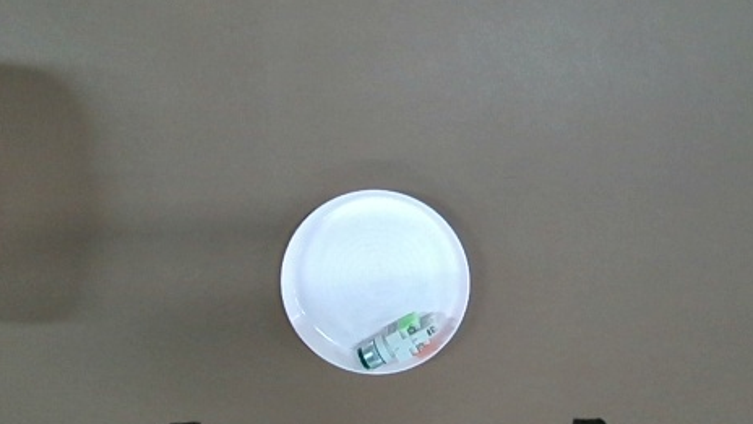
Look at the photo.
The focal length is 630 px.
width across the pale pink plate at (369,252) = 18cm
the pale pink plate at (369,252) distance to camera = 62cm
